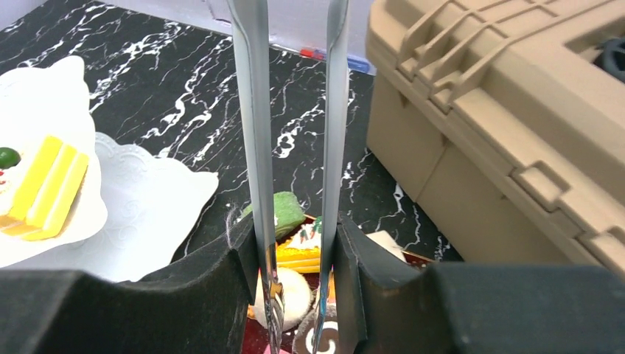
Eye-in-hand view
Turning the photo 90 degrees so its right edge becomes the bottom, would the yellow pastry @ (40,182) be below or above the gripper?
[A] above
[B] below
A

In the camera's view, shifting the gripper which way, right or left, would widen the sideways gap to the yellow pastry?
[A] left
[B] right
B

